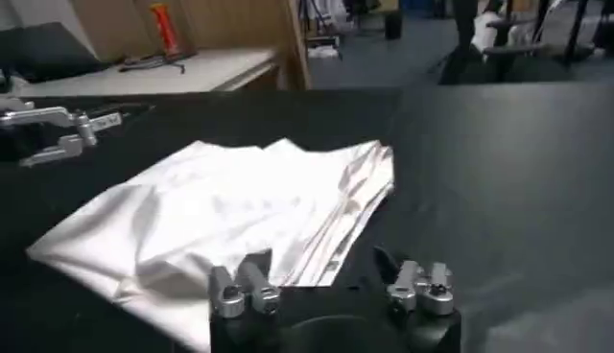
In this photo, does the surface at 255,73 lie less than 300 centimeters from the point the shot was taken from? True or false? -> true
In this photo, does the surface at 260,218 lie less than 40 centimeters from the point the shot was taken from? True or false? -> true
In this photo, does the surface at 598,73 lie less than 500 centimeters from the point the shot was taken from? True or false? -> true
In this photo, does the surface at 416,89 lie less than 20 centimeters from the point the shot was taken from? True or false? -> false
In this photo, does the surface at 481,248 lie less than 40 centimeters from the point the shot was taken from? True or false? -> true
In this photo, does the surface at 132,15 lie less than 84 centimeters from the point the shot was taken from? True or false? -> false
